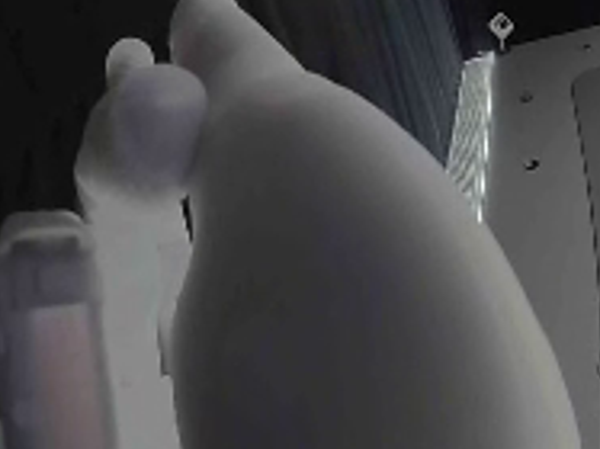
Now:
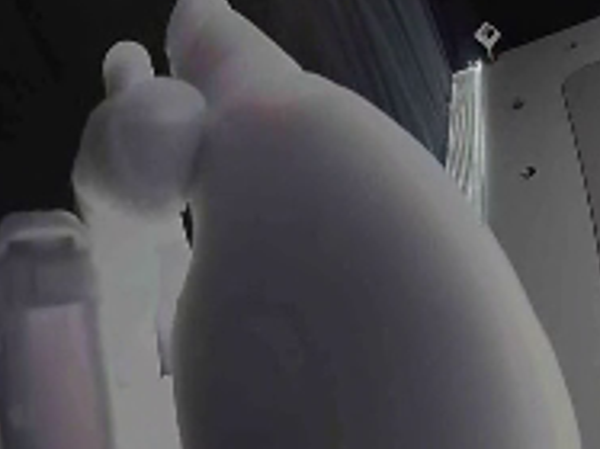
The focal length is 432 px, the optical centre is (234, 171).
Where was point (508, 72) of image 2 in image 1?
[519, 65]
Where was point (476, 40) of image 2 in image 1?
[489, 30]
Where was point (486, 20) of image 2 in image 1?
[500, 10]
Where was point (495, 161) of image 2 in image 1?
[500, 153]
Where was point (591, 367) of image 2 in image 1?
[586, 363]
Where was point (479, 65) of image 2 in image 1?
[491, 56]
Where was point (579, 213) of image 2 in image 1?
[580, 211]
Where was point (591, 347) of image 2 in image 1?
[584, 345]
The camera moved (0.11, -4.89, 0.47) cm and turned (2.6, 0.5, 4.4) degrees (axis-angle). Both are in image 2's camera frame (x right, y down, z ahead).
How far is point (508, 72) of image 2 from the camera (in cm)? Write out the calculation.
In image 1: (519, 65)
Lens distortion: too large to triangulate
Estimated depth ~ 236.6 cm
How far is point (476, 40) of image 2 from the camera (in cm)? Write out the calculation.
In image 1: (489, 30)
Lens distortion: too large to triangulate
Estimated depth ~ 257.6 cm
